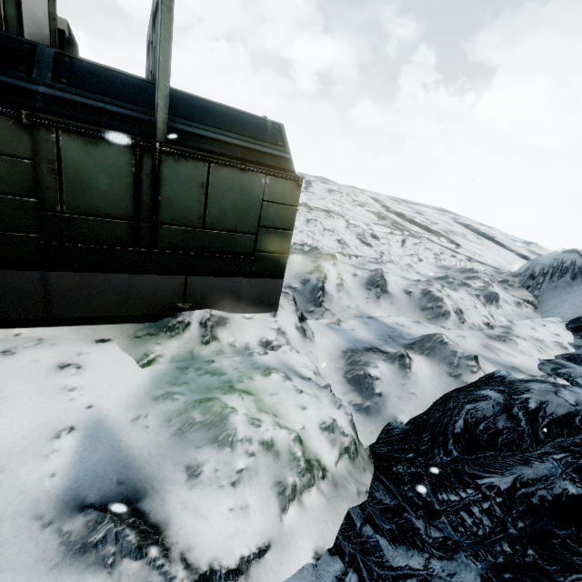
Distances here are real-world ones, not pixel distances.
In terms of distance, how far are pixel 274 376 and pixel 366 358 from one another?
6.74 ft

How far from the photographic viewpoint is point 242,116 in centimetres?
520

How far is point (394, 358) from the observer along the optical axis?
17.1ft

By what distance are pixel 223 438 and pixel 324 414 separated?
49.6 inches

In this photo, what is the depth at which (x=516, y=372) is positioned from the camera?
19.9 ft

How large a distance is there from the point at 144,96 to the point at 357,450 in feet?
18.9

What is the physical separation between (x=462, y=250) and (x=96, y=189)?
2202 centimetres

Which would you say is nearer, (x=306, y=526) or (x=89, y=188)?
(x=306, y=526)

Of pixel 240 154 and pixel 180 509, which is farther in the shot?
pixel 240 154

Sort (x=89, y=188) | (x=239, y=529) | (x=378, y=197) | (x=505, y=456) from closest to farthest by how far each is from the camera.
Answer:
1. (x=239, y=529)
2. (x=505, y=456)
3. (x=89, y=188)
4. (x=378, y=197)

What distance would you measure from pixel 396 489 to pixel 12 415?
429 centimetres

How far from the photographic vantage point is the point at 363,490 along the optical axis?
3289 millimetres

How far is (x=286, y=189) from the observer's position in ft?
16.3

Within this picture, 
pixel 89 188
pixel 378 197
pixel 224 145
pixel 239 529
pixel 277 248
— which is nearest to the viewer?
pixel 239 529

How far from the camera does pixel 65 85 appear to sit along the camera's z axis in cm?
380

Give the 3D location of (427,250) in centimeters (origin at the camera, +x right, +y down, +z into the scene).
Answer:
(794, -235, 1689)

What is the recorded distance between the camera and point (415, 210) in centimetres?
3378

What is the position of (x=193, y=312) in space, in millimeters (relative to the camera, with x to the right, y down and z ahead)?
(-1677, 367, 4992)

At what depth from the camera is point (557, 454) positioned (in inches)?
120

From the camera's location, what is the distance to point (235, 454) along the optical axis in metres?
2.81

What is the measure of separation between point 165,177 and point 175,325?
2250 millimetres

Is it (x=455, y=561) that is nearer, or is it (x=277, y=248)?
(x=455, y=561)

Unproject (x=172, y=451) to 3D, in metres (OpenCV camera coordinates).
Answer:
(-1.20, 1.63, 2.95)
